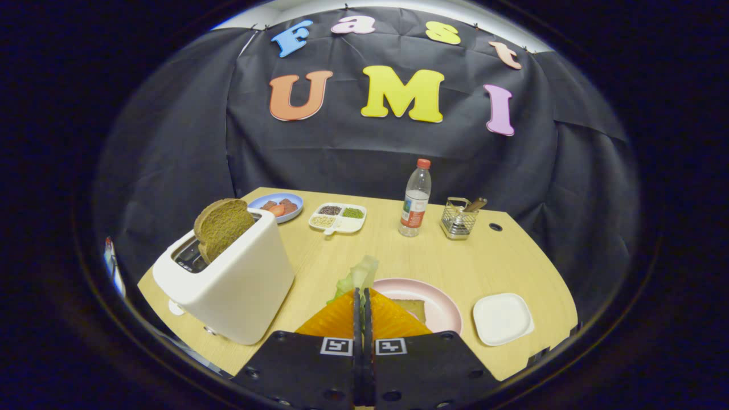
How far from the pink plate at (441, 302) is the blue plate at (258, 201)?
25.9 inches
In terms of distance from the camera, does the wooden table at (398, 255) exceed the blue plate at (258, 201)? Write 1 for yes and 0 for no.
0
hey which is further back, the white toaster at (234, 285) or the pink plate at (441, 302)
the pink plate
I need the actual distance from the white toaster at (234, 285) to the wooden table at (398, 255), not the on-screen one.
14.2 inches
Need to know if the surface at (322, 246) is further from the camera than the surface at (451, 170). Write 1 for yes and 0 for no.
0
